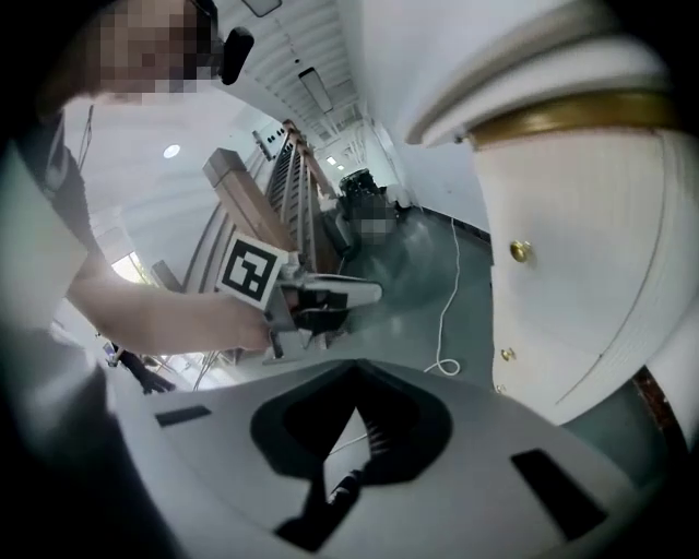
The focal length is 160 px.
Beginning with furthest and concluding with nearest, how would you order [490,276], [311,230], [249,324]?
[311,230]
[490,276]
[249,324]

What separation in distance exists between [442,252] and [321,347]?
1.21 meters

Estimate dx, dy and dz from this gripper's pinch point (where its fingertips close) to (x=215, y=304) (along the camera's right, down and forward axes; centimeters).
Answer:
(-15.2, -2.2, 4.9)

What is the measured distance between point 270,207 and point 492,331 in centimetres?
127.8

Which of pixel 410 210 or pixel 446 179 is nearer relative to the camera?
pixel 446 179

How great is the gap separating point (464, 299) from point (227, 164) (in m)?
1.44

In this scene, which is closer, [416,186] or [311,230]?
[311,230]

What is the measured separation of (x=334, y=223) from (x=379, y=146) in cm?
244.9

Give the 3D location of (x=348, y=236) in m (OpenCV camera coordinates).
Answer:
(-0.067, -0.570, 2.244)

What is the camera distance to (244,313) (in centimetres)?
16.6

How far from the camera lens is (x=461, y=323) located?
28.26 inches

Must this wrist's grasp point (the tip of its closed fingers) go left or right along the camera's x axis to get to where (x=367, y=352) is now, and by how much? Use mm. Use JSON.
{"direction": "right", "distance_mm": 85}

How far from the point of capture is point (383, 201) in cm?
289.1

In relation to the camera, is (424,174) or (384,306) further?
(424,174)

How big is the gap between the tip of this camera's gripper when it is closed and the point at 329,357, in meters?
1.02

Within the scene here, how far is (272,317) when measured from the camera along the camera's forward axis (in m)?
0.17

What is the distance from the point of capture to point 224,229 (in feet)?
6.67

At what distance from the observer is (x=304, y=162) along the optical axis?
215.8cm

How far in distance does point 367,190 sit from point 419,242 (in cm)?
165.7

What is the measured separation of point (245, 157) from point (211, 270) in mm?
3127

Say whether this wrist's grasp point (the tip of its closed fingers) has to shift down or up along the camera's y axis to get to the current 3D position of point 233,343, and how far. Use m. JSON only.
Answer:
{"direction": "down", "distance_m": 0.027}

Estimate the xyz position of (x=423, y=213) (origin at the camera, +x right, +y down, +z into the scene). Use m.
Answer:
(1.097, -1.011, 2.396)

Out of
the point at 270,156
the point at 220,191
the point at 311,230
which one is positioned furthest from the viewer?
the point at 270,156

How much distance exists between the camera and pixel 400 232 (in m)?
2.21

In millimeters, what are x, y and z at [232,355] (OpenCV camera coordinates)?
(-1402, 902, 1538)

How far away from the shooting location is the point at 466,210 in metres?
1.16

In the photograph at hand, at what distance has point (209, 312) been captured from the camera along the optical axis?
0.491 feet
